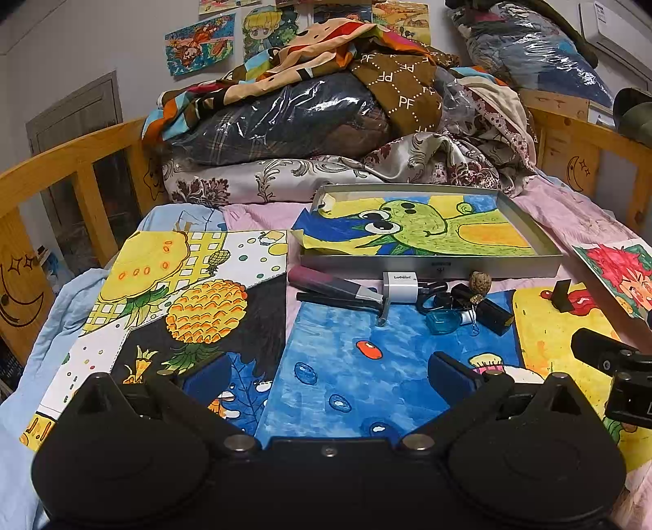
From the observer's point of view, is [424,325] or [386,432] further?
[424,325]

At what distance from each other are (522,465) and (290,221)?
486mm

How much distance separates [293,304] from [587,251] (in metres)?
0.46

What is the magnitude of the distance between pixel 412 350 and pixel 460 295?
0.10 meters

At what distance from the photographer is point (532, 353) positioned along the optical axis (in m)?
0.25

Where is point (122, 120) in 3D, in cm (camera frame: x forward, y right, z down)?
(119.7, -112.2, -87.2)

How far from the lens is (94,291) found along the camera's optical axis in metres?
0.33

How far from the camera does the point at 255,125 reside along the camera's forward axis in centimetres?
53.8

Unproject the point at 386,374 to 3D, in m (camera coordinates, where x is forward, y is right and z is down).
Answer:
(0.254, 0.049, 0.080)

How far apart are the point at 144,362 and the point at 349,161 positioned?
51.0 centimetres

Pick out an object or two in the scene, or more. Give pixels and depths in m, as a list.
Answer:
- walnut [480,282]: 0.328 m
- shallow silver tray [431,265]: 0.354 m
- maroon handle [326,288]: 0.340 m
- black lighter [495,313]: 0.288 m
- dark block [561,295]: 0.289 m
- white charger [401,285]: 0.334 m

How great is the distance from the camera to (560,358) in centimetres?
23.5

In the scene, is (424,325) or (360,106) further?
(360,106)

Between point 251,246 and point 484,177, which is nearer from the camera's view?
point 251,246

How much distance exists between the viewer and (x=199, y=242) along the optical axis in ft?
1.39

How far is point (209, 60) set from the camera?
1.06 metres

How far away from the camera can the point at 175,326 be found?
0.30 metres

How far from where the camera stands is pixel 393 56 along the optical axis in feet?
1.83
